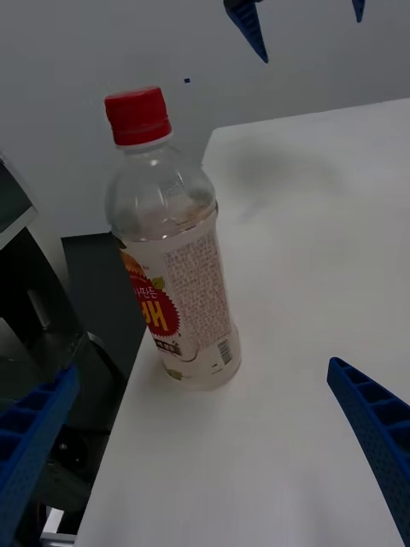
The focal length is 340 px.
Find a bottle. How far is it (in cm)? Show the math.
Pixel: (162, 217)
Opposite edges: (120, 248), (214, 231)
Apparent size = sqrt((214 - 120)^2 + (248 - 231)^2) = 96 px
Real size: about 5.6 cm
Depth = focal length * real size / apparent size = 340 * 5.6 / 96 = 19.8 cm
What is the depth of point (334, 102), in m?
1.146
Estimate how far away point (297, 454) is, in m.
0.208
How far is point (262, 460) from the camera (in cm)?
20.8
